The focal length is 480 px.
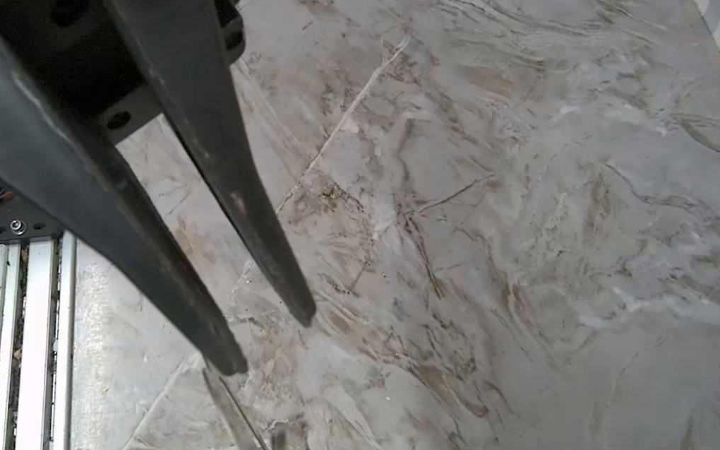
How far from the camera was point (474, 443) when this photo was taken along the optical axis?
0.406 metres

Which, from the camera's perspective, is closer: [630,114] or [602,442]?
[602,442]

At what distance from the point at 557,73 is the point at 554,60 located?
0.017 m

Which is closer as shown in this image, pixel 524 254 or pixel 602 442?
pixel 602 442

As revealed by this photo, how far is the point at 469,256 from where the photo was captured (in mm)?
472

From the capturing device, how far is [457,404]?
16.38 inches

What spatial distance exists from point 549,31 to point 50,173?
2.034 ft

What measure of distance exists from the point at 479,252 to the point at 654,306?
0.164m

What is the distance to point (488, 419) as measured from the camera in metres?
0.416

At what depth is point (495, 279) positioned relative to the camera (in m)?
0.468

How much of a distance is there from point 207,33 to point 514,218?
44.4cm

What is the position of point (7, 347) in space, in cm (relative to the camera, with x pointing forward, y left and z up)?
(36.0, 30.2, -9.8)

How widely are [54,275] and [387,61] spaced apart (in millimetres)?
402

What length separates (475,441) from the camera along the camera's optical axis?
40.7cm

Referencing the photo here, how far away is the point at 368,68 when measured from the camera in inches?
21.23

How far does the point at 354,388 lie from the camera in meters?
0.403

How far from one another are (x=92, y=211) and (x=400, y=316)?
0.370 metres

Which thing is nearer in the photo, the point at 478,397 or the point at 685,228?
the point at 478,397

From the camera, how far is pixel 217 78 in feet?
0.301

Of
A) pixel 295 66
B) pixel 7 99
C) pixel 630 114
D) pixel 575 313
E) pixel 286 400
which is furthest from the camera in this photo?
pixel 630 114

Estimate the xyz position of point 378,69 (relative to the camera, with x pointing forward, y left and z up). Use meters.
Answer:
(0.540, -0.015, 0.158)

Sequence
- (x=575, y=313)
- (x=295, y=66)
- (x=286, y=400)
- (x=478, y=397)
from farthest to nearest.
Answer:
(x=295, y=66)
(x=575, y=313)
(x=478, y=397)
(x=286, y=400)

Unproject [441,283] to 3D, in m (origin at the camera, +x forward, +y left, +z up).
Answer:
(0.456, -0.072, -0.052)
